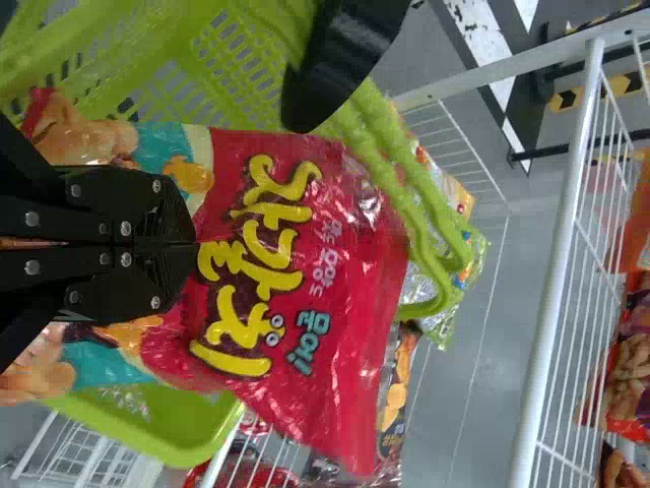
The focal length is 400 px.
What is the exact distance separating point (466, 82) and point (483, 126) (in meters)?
1.982

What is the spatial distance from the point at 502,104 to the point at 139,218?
263.6cm

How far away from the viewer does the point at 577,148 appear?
0.308 metres

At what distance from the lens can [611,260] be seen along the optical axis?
405 mm

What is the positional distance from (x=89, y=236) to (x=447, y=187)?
1.745 feet

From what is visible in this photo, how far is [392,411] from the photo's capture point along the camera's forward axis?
477mm

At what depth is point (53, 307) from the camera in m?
0.108

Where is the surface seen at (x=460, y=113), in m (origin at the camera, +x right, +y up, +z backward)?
(0.685, 0.673, -2.087)

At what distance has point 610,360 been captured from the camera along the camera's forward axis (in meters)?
0.361

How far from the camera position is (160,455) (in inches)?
11.05

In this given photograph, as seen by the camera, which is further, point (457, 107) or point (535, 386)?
point (457, 107)

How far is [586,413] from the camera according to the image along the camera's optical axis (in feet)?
1.134

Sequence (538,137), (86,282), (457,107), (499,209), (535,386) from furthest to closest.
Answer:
(538,137)
(457,107)
(499,209)
(535,386)
(86,282)

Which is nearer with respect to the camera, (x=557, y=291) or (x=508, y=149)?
(x=557, y=291)

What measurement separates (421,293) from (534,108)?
108.83 inches

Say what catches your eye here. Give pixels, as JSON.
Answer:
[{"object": "snack", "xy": [355, 266]}]

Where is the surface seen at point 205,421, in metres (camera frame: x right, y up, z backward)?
(-0.098, -0.142, -0.314)

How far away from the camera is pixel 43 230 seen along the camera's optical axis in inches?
3.96
